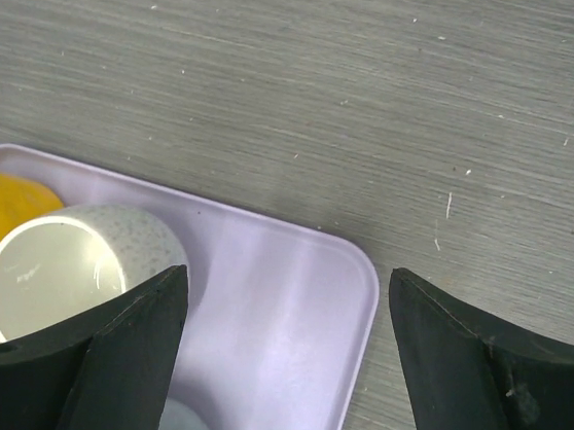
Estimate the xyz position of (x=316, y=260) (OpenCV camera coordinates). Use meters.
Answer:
(0.020, 0.030, 0.268)

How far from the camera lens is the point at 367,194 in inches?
10.56

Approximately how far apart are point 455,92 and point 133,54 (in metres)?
0.23

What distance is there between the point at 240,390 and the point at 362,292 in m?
0.11

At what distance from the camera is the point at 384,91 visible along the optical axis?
0.27m

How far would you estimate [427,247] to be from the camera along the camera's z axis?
261mm

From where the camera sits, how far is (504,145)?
258mm

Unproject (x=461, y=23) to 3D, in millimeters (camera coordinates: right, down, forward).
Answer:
(115, -126, 266)

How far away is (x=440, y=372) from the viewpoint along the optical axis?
0.10 meters

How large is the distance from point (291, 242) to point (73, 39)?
223 millimetres

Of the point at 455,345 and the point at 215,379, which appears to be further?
the point at 215,379

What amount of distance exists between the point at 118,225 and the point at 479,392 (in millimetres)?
187

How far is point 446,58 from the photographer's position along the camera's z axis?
266mm

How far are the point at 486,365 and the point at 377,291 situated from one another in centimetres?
17.9

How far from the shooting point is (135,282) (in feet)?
0.66

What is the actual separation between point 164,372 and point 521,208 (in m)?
0.23

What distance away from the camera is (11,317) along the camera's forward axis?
0.21 meters

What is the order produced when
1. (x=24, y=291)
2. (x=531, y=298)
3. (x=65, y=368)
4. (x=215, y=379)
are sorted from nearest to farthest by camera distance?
(x=65, y=368) < (x=24, y=291) < (x=531, y=298) < (x=215, y=379)

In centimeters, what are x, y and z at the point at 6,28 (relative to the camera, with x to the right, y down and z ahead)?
(-21.4, -14.2, 31.3)

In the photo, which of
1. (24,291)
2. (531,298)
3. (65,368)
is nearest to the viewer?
(65,368)

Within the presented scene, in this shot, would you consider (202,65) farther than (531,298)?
Yes

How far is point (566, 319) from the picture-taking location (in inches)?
9.71

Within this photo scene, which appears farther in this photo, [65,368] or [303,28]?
[303,28]
